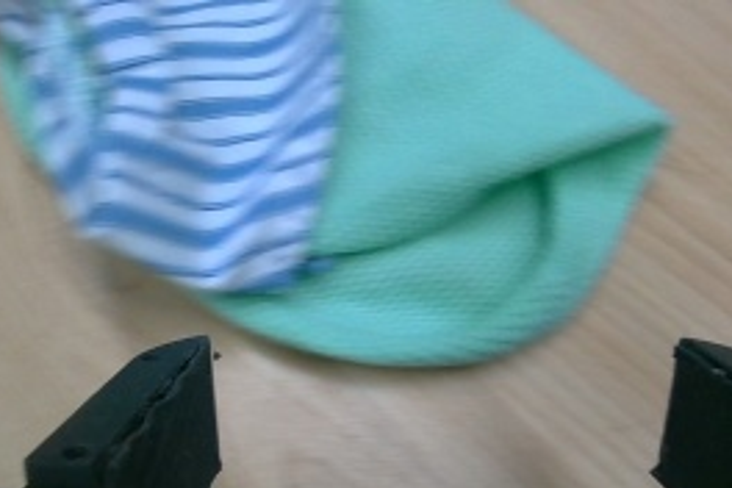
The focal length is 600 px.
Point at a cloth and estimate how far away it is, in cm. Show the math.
Pixel: (500, 145)
Edges: (336, 146), (596, 276)
Apparent span = sqrt((596 - 336)^2 + (276 - 146)^2) = 291 px
Physical span: about 6.9 cm
Distance = focal length * physical span / apparent span = 600 * 6.9 / 291 = 14.2 cm
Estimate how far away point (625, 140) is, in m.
0.150
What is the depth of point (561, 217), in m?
0.145
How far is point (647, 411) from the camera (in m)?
0.136
